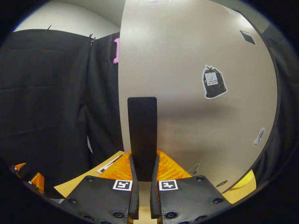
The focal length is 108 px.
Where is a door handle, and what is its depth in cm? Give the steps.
Position in the image: (142, 133)
Edges: (130, 139), (157, 139)
Size in pixels = 157 − 130 = 27 px
Actual size ≈ 2.9 cm
Distance from the camera = focal length × actual size / size in pixels = 108 × 2.9 / 27 = 11.6 cm
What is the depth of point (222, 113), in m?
0.14
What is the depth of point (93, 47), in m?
1.01
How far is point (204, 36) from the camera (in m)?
0.13
